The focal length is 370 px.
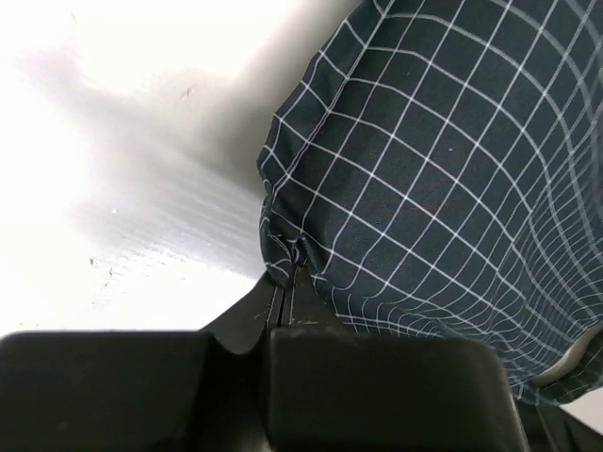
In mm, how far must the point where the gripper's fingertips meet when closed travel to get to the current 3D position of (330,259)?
39

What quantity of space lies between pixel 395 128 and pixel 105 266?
15.8 cm

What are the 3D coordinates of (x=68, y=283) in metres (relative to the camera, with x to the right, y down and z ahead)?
(-0.113, 0.028, 0.180)

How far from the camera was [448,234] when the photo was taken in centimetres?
19.8

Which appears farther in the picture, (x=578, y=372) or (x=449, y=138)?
(x=578, y=372)

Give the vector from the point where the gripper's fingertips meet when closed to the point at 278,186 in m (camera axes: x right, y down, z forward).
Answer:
(-0.004, -0.037, 0.036)

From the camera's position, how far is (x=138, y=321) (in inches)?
8.19

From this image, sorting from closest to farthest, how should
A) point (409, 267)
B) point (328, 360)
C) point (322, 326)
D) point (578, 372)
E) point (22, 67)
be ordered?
point (328, 360)
point (322, 326)
point (22, 67)
point (409, 267)
point (578, 372)

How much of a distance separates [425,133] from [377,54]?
0.145 ft

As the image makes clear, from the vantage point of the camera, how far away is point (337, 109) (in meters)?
0.181

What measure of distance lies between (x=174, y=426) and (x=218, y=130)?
0.174m

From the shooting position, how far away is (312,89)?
18.0cm

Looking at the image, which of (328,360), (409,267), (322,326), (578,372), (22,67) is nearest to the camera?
(328,360)

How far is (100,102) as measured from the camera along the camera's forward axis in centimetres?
15.9

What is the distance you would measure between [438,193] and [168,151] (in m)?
0.136

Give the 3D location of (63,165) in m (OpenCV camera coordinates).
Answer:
(-0.103, -0.027, 0.160)

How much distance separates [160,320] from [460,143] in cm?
18.9

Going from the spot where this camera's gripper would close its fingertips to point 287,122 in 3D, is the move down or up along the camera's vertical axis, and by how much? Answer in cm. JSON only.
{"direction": "up", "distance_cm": 6.8}

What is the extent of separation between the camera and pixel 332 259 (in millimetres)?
183

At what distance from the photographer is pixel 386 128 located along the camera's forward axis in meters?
0.175

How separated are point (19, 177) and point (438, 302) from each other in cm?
22.3

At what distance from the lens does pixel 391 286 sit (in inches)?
7.90

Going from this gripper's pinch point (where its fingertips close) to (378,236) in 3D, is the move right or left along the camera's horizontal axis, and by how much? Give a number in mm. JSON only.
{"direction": "right", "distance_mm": 45}

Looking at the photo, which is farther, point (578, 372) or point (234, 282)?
point (578, 372)

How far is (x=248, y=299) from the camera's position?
0.101 m

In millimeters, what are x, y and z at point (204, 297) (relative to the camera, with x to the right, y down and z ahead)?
(-57, 42, 225)

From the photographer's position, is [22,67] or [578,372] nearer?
[22,67]
